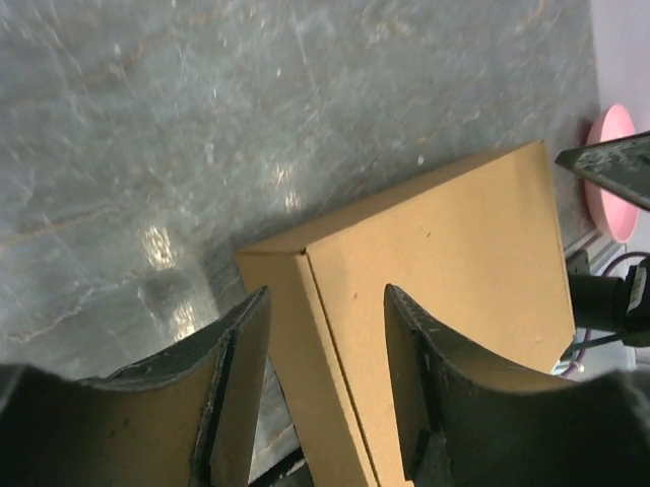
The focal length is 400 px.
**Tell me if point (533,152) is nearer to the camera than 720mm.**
Yes.

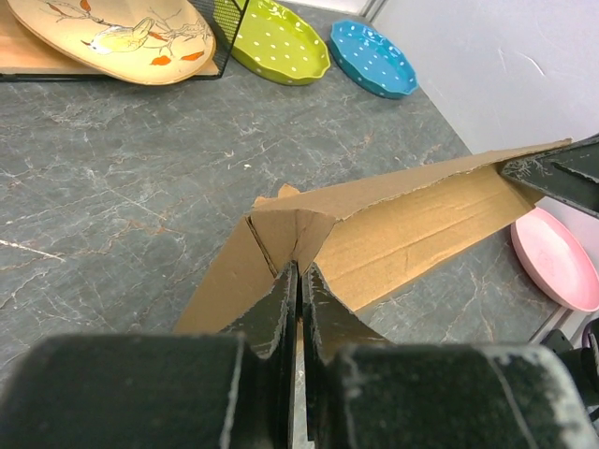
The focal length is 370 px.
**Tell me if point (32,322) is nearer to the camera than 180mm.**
No.

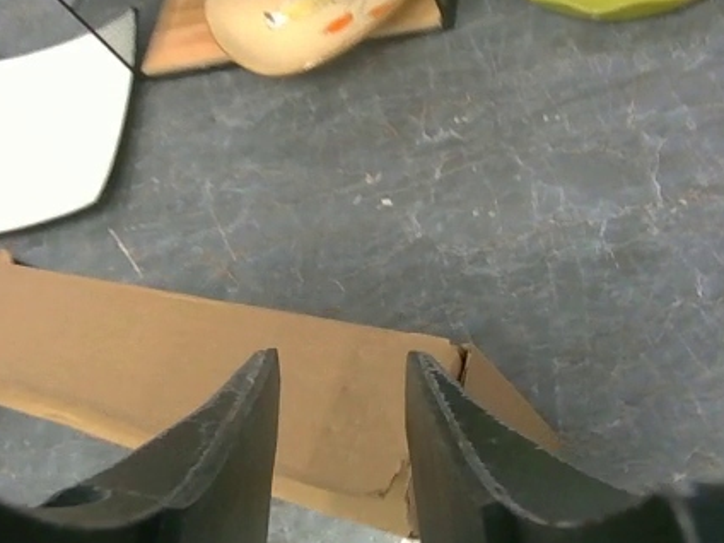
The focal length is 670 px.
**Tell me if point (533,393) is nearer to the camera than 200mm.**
No.

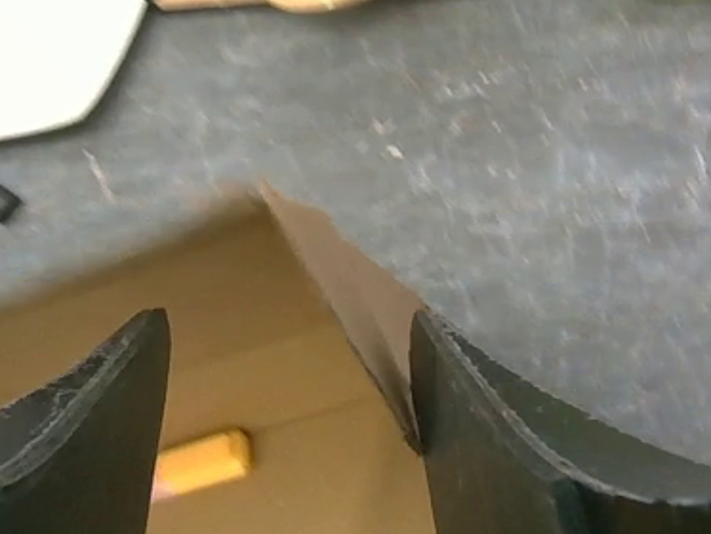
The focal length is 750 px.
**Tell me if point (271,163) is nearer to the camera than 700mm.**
Yes.

